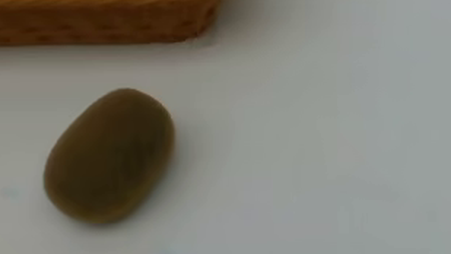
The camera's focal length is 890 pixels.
Question: Let's figure out how wide the brown kiwi is. Answer in a sentence.
Answer: To grasp the brown kiwi, the gripper must open about 7.8 centimeters.

Question: Camera-to-brown kiwi range? Answer in a sentence.
Answer: The distance from the camera to the brown kiwi is 45.5 centimeters.

